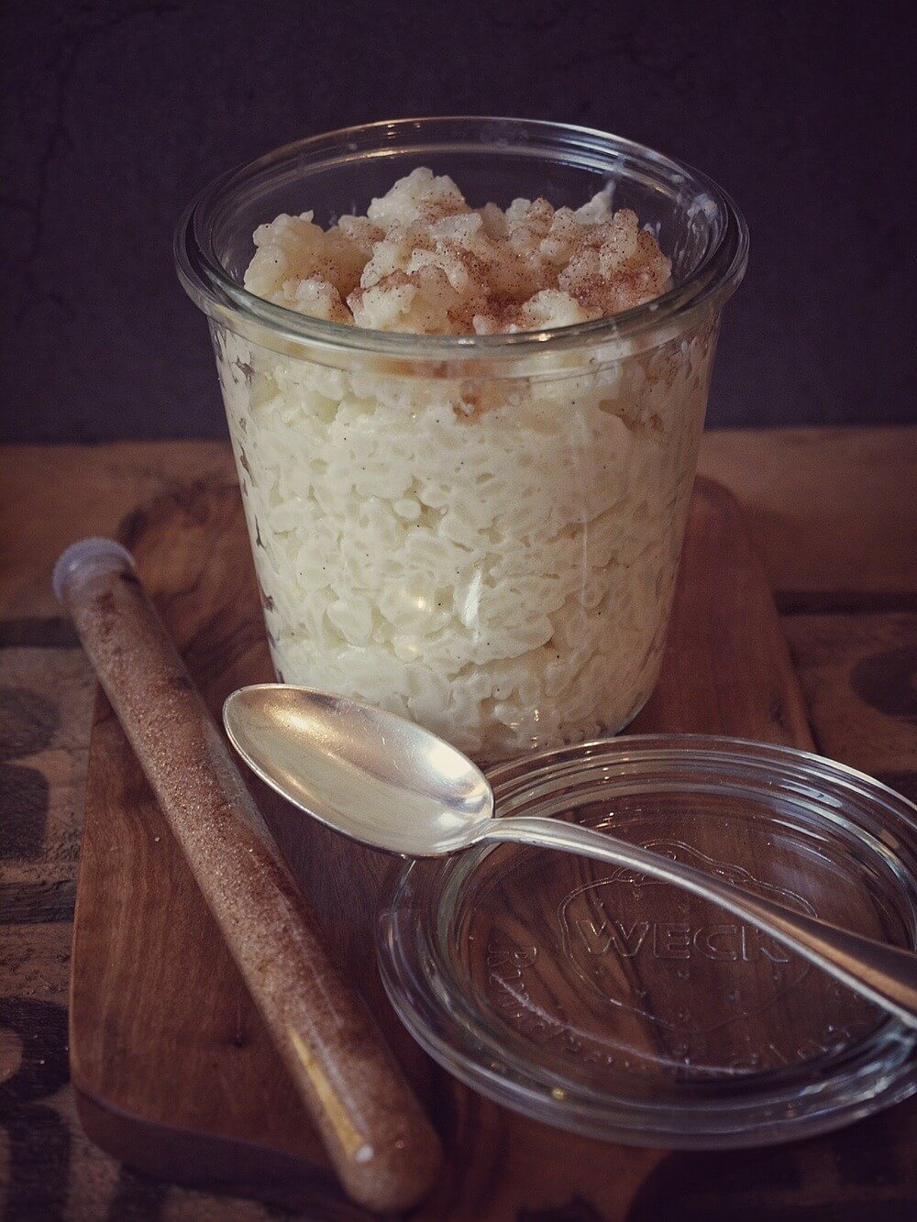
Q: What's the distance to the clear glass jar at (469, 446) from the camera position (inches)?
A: About 11.4 inches.
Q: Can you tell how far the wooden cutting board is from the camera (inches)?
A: About 11.4 inches.
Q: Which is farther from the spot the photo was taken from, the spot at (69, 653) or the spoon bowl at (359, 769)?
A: The spot at (69, 653).
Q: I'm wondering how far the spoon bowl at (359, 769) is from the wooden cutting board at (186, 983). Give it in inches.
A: About 1.8 inches.
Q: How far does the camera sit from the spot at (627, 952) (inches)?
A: About 11.4 inches.
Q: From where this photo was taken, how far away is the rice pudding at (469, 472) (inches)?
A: About 11.5 inches.
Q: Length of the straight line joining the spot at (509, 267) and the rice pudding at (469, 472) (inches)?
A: About 1.4 inches.
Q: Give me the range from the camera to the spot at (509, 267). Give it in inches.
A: About 12.0 inches.
